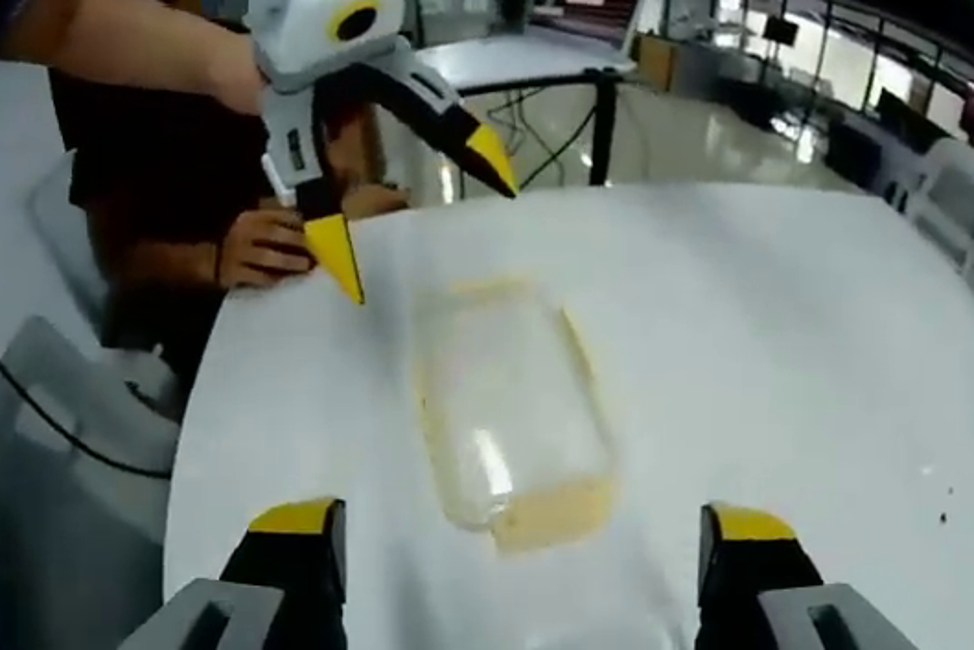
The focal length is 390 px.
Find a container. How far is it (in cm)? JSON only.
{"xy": [509, 413], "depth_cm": 24.0}
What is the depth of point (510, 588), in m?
0.169
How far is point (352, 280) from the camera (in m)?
0.178
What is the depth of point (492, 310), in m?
0.302
